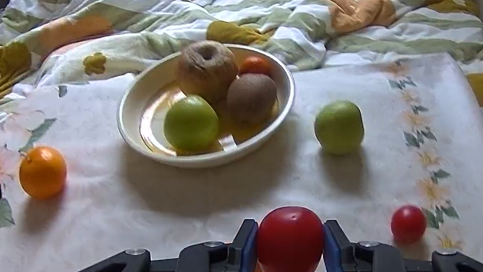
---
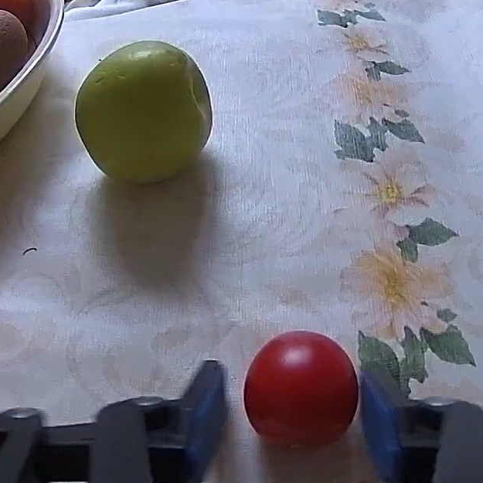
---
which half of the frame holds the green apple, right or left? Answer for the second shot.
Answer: Left
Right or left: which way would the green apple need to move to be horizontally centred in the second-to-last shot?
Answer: Left
